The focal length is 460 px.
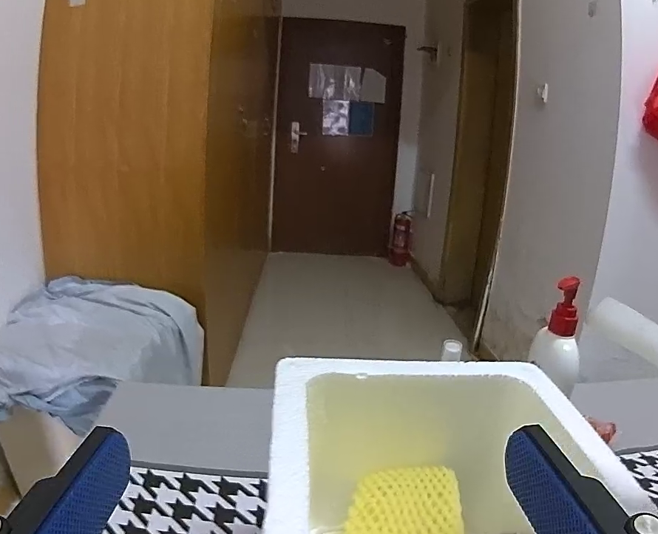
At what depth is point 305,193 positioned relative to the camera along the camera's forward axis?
3.859 m

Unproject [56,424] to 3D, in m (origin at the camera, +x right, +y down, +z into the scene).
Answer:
(-0.672, 0.380, 0.929)

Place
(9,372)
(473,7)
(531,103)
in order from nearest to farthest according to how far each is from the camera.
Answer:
(9,372) < (531,103) < (473,7)

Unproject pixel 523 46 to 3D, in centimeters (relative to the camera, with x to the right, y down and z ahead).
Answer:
(91.5, -105.4, 183.1)

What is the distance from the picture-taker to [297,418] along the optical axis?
22.1 centimetres

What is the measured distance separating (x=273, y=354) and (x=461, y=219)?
59.03 inches

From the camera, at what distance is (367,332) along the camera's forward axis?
2.514m

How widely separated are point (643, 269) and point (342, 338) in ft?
5.104

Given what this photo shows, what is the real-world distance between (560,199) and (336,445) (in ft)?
5.282

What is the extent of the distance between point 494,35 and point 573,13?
1.164 metres

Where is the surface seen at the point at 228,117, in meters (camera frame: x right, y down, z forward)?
(-0.372, -0.561, 1.609)

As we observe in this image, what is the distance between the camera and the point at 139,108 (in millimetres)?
1231

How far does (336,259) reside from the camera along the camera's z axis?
12.629 feet

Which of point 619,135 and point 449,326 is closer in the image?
point 619,135

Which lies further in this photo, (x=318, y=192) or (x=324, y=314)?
(x=318, y=192)

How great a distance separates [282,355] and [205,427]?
1.752 metres

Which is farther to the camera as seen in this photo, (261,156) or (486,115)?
(261,156)

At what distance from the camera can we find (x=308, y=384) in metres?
0.260

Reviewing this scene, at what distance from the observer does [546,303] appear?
1.657 metres

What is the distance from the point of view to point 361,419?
0.280 metres

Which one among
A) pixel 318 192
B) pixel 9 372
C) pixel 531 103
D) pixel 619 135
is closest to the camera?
pixel 9 372

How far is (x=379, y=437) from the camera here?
0.929 feet

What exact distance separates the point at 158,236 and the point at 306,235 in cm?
263.8
